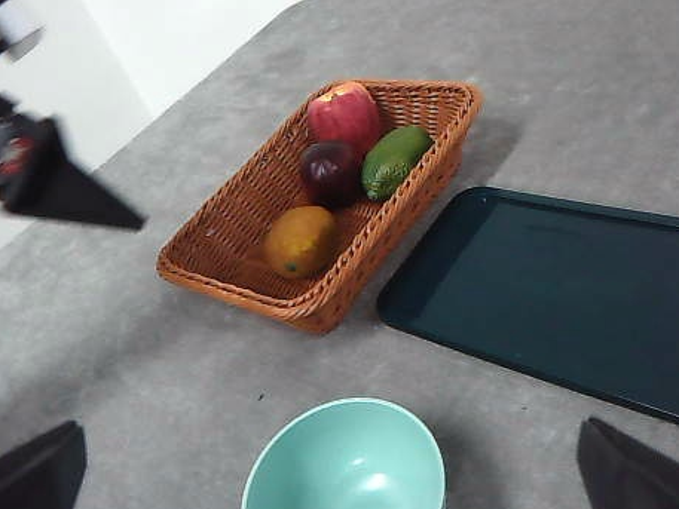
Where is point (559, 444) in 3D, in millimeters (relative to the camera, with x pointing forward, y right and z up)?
(408, 134, -116)

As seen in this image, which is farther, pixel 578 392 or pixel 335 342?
pixel 335 342

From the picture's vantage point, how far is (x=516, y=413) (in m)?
0.433

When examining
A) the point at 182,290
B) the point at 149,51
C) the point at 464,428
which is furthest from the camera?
the point at 149,51

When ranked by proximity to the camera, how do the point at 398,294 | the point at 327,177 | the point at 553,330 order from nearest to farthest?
1. the point at 553,330
2. the point at 398,294
3. the point at 327,177

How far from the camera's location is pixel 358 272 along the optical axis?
53.5cm

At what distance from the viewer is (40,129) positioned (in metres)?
0.400

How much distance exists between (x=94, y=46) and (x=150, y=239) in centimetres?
86.7

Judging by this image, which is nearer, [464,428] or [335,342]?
[464,428]

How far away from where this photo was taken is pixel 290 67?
0.915 m

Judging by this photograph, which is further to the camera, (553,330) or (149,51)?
(149,51)

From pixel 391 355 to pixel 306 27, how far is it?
25.44 inches

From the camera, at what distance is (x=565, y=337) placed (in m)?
0.457

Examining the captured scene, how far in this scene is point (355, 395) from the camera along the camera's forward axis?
48.5 cm

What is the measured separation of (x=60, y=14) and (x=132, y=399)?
106.9 cm

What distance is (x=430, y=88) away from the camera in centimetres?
63.0

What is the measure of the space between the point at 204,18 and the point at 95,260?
0.667 metres

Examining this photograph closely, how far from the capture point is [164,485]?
0.481 metres

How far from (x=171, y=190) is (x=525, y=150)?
0.402 meters

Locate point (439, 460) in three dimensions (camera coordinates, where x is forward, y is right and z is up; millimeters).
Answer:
(363, 54, -113)

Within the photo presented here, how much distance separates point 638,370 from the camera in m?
0.422

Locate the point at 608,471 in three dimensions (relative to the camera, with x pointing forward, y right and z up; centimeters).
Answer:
(10.9, 4.4, -3.6)

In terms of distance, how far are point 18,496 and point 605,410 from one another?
0.384 m
